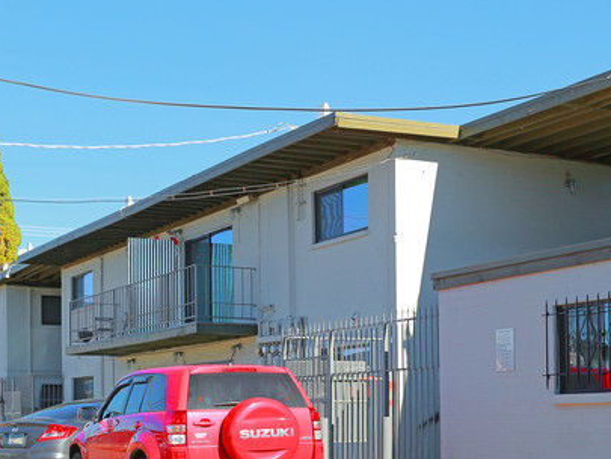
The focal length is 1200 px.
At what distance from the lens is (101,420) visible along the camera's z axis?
14.2 m

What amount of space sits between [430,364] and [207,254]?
37.8 ft

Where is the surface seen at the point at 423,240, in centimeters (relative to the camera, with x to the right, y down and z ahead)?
(190, 18, 1935)

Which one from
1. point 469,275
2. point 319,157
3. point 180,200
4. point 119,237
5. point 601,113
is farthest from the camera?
point 119,237

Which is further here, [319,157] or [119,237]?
[119,237]

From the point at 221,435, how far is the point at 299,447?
2.76 ft

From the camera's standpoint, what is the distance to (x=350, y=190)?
812 inches

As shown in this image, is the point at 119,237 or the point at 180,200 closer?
the point at 180,200

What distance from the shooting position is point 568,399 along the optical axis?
1256 cm

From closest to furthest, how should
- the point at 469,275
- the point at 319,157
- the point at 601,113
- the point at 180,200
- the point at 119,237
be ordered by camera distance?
the point at 469,275
the point at 601,113
the point at 319,157
the point at 180,200
the point at 119,237

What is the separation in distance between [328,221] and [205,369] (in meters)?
9.22

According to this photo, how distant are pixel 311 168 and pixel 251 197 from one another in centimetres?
245

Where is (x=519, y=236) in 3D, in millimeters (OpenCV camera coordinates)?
(3653, 117, 20386)

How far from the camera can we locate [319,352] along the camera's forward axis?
16.2m

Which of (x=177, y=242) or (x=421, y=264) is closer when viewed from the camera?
(x=421, y=264)

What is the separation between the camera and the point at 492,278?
13.9 metres

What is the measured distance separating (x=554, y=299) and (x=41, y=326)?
29016 millimetres

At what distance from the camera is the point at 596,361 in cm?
1247

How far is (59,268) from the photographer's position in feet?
117

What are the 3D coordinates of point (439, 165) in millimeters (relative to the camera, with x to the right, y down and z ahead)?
(2199, -1051, 19647)

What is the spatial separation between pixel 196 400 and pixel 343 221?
9.03 meters

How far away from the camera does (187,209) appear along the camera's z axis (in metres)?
26.0

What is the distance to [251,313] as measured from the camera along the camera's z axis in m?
23.5
